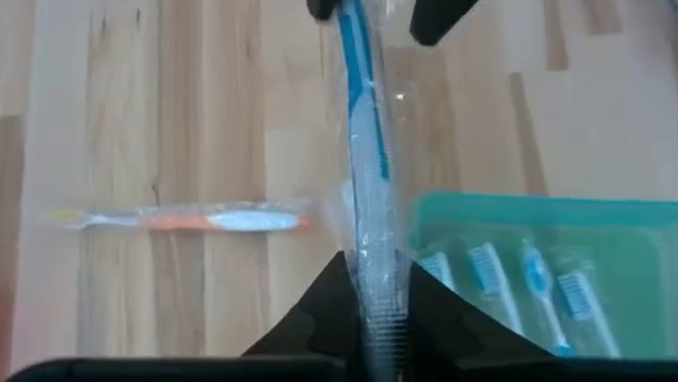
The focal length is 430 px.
I need the actual distance from the orange-and-white toothbrush seen at (184, 221) to the blue toothbrush seen at (362, 97), not the on-screen one. Answer in centimetres. Number only.
=> 22.4
Find the depth of pixel (539, 45). Answer in centimetres. Number only.
=> 31.4
Range to the blue toothbrush seen at (362, 97) in centimetres? Number only.
=> 10.4
Given 20 cm, is the orange-and-white toothbrush seen at (184, 221) nearer the camera than that?
=> no
What depth would a depth sensor at the camera report for pixel (496, 233) in centimetres? Number only.
=> 28.3
Give me the depth of pixel (245, 300). Answer in centimetres. Number only.
=> 28.3
What's the camera's distance to pixel (556, 75) in centimetres? Number only.
=> 30.9
How far is pixel (446, 152) from me, looking through this camera in centimetres? Number only.
=> 30.0
